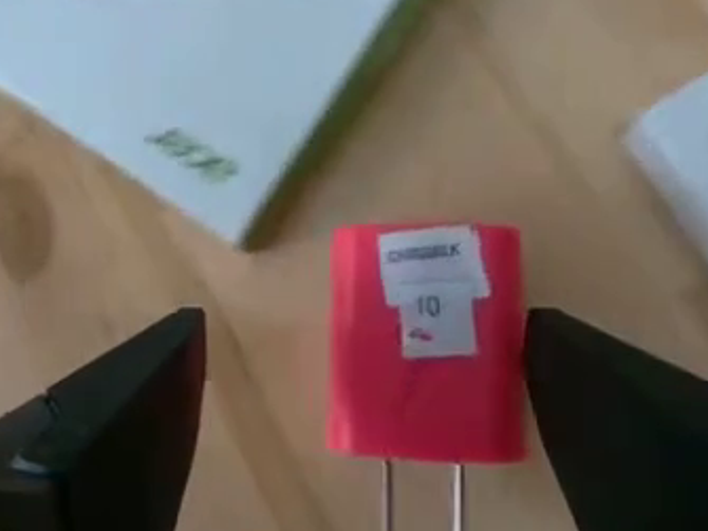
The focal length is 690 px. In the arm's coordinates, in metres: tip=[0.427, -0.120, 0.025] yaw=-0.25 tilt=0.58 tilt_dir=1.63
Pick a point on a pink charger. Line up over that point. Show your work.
Pink charger: at (430, 343)
Where the gripper would land: (381, 345)
Offset right in the picture ≈ 0.007 m
Offset up in the picture ≈ 0.001 m
Picture right, in the arm's axes = (cos(yaw), sin(yaw)) = (cos(-0.25), sin(-0.25)) = (0.969, -0.247)
Picture up, in the arm's axes = (-sin(yaw), cos(yaw)) = (0.247, 0.969)
Move = offset right × picture right + offset up × picture up = 0.007 × (0.969, -0.247) + 0.001 × (0.247, 0.969) = (0.007, -0.001) m
New position = tip + move = (0.427, -0.120) + (0.007, -0.001) = (0.434, -0.121) m
Length of the move = √(0.007² + (-0.001)²) = 0.007 m
Lined up already (within 0.02 m)? 0.007 < 0.02, so yes
